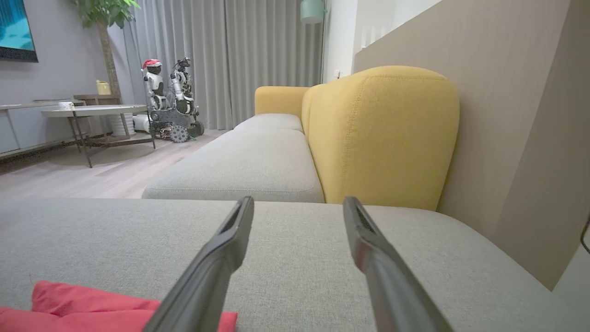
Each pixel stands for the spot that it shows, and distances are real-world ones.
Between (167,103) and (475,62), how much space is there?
145.96 inches

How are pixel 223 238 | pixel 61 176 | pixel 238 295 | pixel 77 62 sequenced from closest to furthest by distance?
pixel 223 238 → pixel 238 295 → pixel 61 176 → pixel 77 62

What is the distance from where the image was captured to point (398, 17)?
4.989ft

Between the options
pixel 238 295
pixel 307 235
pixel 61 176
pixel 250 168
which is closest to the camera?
pixel 238 295

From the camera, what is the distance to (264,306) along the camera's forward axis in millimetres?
250

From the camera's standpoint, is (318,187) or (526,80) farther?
(318,187)

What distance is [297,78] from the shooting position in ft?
11.341

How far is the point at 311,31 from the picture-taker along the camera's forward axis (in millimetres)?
3239

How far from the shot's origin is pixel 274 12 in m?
3.150

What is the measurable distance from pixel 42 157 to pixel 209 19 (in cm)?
264.3

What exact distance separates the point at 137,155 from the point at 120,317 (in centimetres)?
242.6

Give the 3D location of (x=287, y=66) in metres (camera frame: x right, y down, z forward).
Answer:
(-0.117, -1.764, 3.393)

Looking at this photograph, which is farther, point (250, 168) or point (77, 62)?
point (77, 62)

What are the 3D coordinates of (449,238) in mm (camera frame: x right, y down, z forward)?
(275, 97, 403)

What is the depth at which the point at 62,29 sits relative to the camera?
228.5 centimetres

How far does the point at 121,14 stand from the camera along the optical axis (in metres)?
2.535

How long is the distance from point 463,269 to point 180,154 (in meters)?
2.369

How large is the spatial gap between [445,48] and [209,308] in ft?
2.846

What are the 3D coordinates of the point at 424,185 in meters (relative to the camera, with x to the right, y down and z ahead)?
(0.345, 0.003, 0.608)

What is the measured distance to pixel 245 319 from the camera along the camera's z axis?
0.236 meters

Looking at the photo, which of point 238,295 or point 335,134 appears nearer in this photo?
point 238,295

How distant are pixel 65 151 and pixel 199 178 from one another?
2.527 m

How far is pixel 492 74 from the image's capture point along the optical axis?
1.612ft
